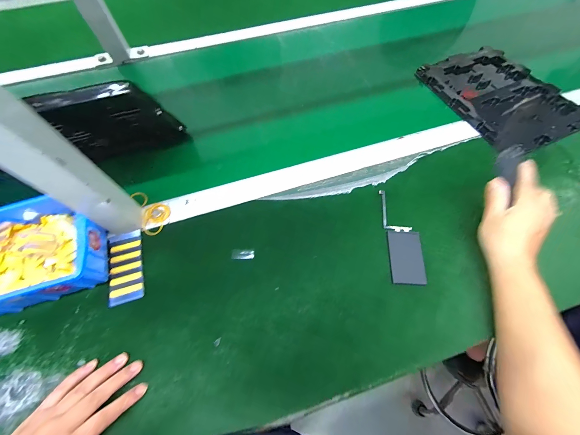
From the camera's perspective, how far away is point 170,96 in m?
0.528

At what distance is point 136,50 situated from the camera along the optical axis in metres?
0.592

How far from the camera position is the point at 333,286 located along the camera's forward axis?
35.2cm

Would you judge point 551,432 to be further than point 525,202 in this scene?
No

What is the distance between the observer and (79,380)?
291 mm

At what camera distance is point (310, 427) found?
0.907m

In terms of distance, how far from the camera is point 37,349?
0.322 m

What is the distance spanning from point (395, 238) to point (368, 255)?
0.168 ft

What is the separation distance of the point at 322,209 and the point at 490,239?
8.94 inches

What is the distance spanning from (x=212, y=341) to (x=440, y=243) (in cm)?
35.4

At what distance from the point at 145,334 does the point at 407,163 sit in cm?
48.6

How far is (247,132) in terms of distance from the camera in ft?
1.708

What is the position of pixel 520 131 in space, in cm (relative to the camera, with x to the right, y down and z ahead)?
(43.1, -16.0, 46.6)

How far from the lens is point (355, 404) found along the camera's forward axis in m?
0.930

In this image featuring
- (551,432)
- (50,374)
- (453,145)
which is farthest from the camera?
(453,145)

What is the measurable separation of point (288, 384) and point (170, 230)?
27.6cm

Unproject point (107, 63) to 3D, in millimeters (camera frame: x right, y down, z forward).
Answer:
(-430, -364, 587)

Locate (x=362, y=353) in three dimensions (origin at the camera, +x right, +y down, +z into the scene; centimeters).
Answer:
(9.2, 17.3, 31.7)

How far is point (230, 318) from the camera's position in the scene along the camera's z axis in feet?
1.100

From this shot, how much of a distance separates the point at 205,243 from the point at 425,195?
36.5cm

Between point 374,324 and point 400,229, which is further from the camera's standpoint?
point 400,229

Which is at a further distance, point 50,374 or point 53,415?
point 50,374

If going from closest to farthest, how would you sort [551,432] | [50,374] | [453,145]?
1. [551,432]
2. [50,374]
3. [453,145]
